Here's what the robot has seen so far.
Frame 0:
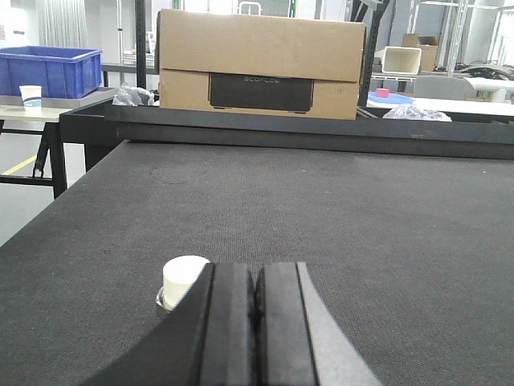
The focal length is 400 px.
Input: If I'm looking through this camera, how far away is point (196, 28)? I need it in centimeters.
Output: 84.2 cm
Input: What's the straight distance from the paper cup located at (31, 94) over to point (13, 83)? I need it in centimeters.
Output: 8.8 cm
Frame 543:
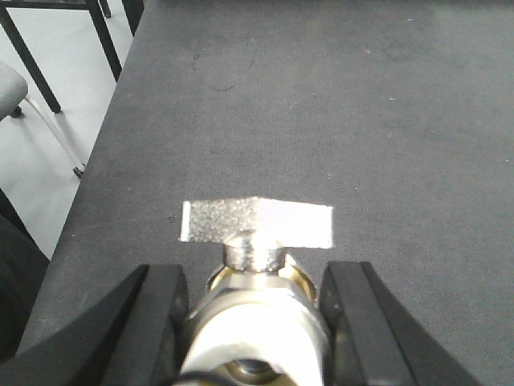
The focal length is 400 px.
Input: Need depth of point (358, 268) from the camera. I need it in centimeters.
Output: 10.1 cm
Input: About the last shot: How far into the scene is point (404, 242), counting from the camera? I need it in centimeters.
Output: 40.7 cm
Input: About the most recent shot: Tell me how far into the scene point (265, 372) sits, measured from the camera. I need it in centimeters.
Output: 8.8 cm
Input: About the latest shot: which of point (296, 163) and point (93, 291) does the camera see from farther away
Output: point (296, 163)
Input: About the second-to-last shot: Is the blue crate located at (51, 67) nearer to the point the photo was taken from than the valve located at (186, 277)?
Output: no
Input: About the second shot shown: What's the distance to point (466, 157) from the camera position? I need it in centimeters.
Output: 47.7 cm
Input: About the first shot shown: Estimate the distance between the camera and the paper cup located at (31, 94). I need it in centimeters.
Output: 124.0 cm
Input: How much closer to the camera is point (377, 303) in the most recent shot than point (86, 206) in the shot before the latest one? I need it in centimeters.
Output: 47.2 cm
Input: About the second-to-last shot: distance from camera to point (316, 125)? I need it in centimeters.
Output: 88.7 cm
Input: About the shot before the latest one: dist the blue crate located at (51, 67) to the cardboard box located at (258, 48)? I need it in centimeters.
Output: 77.9 cm
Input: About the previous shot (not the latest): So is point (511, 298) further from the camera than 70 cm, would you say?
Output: no
